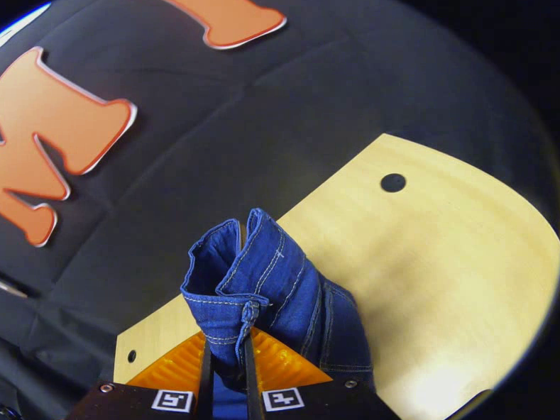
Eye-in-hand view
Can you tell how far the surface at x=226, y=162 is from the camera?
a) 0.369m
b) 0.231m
a
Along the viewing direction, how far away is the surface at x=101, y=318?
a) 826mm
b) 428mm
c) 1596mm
b
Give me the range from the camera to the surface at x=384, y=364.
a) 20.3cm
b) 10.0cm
a
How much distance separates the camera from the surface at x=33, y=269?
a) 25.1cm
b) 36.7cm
a
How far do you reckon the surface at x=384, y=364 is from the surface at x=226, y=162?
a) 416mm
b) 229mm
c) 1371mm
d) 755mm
a
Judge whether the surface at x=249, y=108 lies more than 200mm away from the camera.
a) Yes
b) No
a
